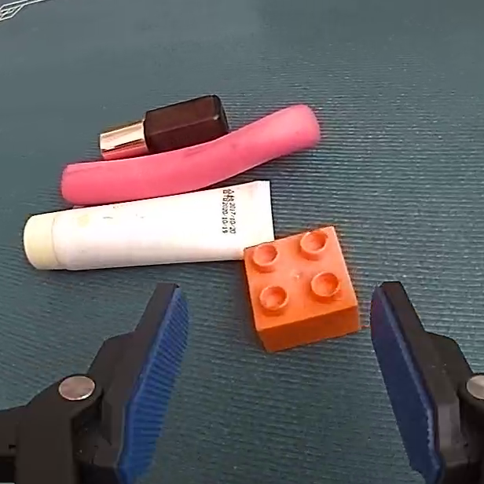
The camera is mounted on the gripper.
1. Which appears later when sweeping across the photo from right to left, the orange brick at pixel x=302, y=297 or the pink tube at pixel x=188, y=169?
the pink tube
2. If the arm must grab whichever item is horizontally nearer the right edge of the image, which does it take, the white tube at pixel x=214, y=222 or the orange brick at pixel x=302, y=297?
the orange brick
